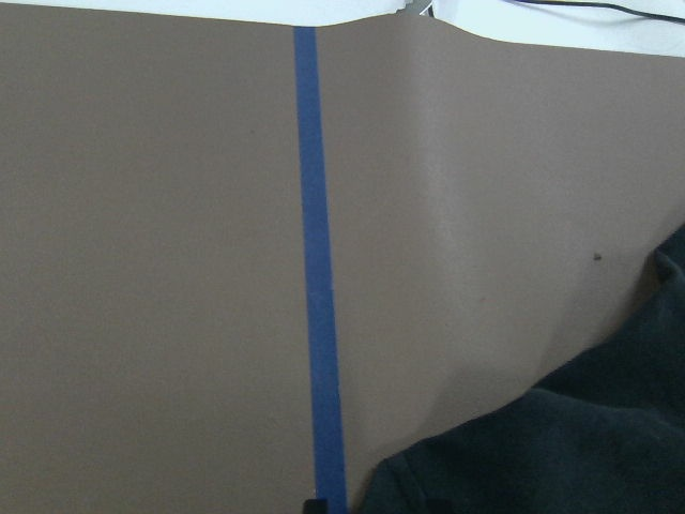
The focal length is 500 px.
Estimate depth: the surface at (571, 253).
21.3 cm.

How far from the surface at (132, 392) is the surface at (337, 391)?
6.9 cm.

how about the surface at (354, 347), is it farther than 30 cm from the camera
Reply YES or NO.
NO.

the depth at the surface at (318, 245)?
19.4 cm.

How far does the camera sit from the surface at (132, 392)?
16.4 cm.

